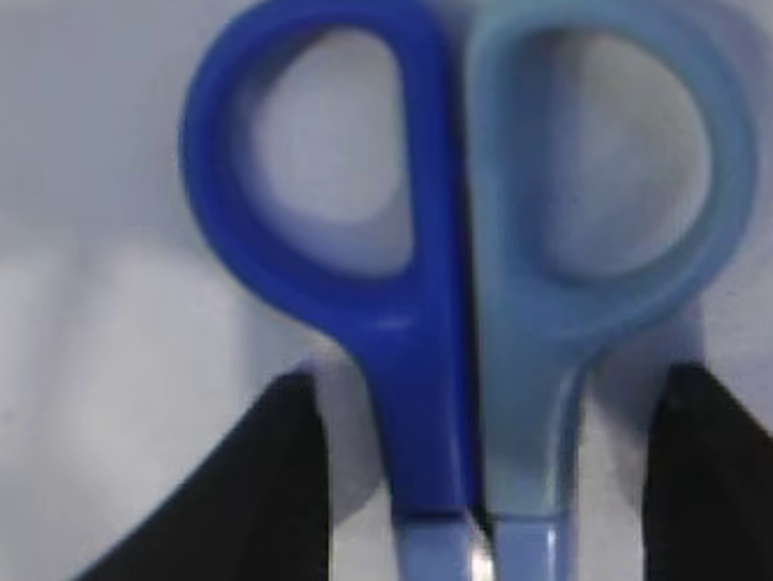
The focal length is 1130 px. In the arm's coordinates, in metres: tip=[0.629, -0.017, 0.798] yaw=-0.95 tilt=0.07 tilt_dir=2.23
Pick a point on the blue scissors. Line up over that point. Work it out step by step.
Blue scissors: at (473, 346)
Spot straight below the gripper: (479, 403)
Error right in the image ~ -0.001 m
Error up in the image ~ 0.011 m
Image right, in the arm's axes = (cos(yaw), sin(yaw)) = (cos(-0.95), sin(-0.95)) = (0.582, -0.813)
Image up, in the arm's axes = (-sin(yaw), cos(yaw)) = (0.813, 0.582)
Move = error right * image right + error up * image up = -0.001 * (0.582, -0.813) + 0.011 * (0.813, 0.582) = (0.008, 0.007) m
Target = tip + move = (0.629, -0.017) + (0.008, 0.007) = (0.637, -0.010) m
Distance to move = sqrt(0.008**2 + 0.007**2) = 0.011 m
Lined up to begin with (within 0.02 m)? 0.011 < 0.02, so yes
